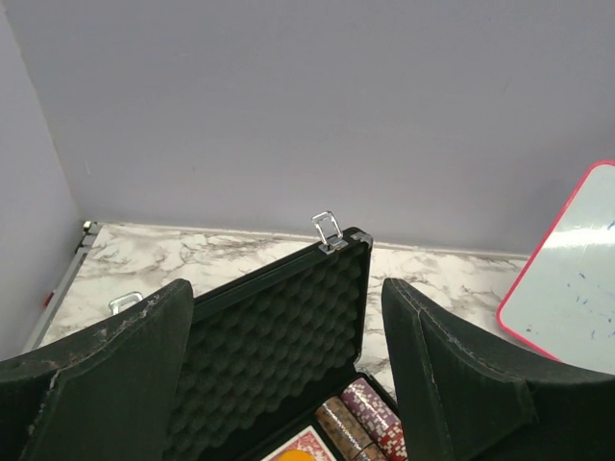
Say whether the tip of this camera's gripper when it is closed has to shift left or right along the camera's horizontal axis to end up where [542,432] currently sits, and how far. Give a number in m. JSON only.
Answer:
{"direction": "right", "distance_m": 0.038}

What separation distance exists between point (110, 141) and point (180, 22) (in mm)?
225

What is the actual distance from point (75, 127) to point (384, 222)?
1.744 ft

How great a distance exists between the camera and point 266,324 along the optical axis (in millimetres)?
416

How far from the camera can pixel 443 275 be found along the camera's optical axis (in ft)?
2.442

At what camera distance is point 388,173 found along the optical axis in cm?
69.1

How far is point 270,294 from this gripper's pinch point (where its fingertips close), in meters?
0.255

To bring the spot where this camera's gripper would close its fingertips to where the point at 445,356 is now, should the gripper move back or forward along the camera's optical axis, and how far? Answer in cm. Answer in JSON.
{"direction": "back", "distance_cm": 6.6}

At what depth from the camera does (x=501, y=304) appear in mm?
655

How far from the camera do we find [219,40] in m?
0.550

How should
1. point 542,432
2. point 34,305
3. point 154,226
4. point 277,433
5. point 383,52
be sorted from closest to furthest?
point 542,432, point 277,433, point 383,52, point 34,305, point 154,226

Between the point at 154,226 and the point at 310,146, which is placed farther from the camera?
the point at 154,226

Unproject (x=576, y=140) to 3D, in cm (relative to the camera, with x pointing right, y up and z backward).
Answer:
(42.2, 14.1, -64.8)

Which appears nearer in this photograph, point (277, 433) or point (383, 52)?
point (277, 433)

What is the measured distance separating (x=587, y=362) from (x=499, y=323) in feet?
0.413

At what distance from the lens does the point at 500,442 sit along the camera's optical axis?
0.201ft

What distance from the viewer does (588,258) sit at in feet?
1.992

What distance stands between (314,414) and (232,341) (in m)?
0.177

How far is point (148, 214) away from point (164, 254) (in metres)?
0.094

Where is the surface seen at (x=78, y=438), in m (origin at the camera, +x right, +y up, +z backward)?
(-0.040, -0.036, -0.072)

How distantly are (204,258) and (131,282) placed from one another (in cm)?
12.1

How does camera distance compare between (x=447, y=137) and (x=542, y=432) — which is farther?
(x=447, y=137)

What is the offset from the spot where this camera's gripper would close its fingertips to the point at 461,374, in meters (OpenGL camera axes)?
(0.035, -0.006, 0.074)

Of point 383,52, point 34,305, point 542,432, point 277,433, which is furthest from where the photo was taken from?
point 34,305

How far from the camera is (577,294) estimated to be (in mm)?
607

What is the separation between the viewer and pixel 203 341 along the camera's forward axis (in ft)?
1.220

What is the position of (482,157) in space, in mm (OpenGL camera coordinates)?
(283, 117, -670)
